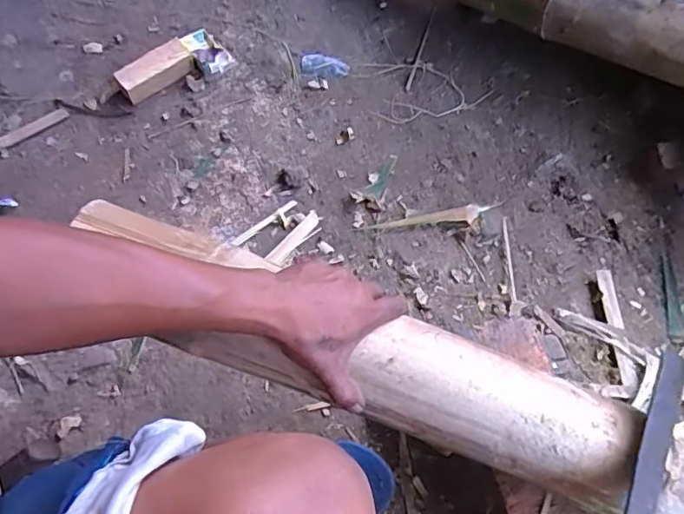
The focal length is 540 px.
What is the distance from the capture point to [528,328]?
24.13 inches

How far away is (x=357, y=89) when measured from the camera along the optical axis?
3.129 feet

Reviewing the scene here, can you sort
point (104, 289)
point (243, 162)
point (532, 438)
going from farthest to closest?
1. point (243, 162)
2. point (532, 438)
3. point (104, 289)

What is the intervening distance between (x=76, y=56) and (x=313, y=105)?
0.437m

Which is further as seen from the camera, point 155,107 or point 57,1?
point 57,1

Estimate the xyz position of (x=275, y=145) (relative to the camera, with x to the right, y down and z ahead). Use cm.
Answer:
(-11.0, -18.5, 89.4)

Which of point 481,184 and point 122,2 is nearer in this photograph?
point 481,184

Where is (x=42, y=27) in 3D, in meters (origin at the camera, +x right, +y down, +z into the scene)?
(-0.543, -0.417, 0.979)

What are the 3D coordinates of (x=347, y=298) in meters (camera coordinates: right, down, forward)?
(0.005, 0.035, 0.457)

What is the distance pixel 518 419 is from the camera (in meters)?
0.469

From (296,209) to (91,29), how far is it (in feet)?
1.778

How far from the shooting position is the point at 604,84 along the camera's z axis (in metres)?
0.955

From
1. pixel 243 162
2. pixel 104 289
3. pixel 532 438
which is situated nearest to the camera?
pixel 104 289

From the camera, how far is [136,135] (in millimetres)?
900

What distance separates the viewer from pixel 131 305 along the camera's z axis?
1.114 feet

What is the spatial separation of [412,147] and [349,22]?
1.028ft

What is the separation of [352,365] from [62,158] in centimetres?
67.4

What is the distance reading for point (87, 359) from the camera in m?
0.729

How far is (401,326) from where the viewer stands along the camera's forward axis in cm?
49.1

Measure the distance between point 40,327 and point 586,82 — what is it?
3.155 feet

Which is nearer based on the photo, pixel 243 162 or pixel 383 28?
pixel 243 162

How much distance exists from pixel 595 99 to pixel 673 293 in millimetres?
380

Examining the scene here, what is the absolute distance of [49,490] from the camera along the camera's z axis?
0.949ft
